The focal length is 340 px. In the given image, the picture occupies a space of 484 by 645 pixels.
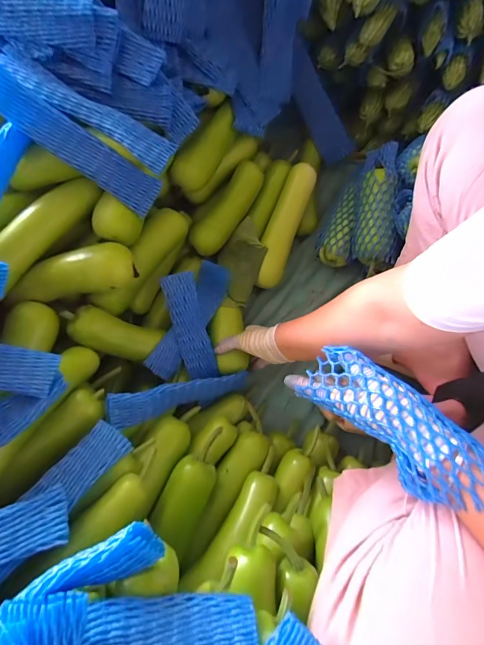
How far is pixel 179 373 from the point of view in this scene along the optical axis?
0.598 meters

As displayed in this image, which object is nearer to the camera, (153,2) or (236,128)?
(153,2)

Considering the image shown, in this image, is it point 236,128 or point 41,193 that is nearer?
point 41,193

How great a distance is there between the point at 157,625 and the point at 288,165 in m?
0.717

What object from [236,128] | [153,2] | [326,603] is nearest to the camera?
[326,603]

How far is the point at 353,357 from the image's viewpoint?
0.387m

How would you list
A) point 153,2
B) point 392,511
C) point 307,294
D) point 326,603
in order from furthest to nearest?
point 307,294 → point 153,2 → point 392,511 → point 326,603

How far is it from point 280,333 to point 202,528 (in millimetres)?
302

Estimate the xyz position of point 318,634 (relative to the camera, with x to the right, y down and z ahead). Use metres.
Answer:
(0.068, 0.278, 0.303)

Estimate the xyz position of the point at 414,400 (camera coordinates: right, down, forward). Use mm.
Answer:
(175, 79, 347)

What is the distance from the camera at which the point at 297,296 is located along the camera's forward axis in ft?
2.334

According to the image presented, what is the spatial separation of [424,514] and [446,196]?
362mm

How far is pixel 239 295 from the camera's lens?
25.38 inches

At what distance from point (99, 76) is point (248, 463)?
0.607 metres

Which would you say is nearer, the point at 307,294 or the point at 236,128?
the point at 236,128

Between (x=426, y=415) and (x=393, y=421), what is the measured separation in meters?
0.033

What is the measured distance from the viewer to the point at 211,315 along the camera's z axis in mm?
615

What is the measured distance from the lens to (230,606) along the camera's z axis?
0.985 feet

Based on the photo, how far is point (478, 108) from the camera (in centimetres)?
40.9

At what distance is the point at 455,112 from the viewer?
1.375 ft

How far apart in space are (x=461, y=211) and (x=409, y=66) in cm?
34.6

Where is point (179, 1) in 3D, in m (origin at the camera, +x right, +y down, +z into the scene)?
(-0.090, -0.466, 0.496)

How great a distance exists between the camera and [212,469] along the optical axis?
50.9 centimetres
